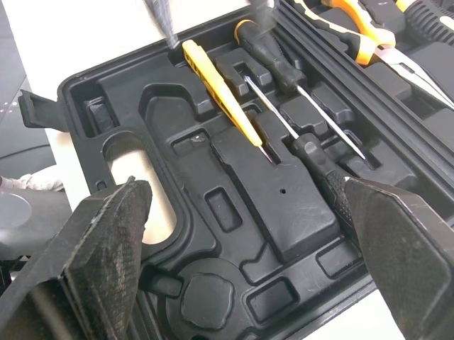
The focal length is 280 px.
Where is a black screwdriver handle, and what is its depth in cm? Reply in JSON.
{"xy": [328, 175], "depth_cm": 16.5}
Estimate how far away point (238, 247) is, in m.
0.16
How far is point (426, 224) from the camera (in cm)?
6.2
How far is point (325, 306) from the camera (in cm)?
12.5
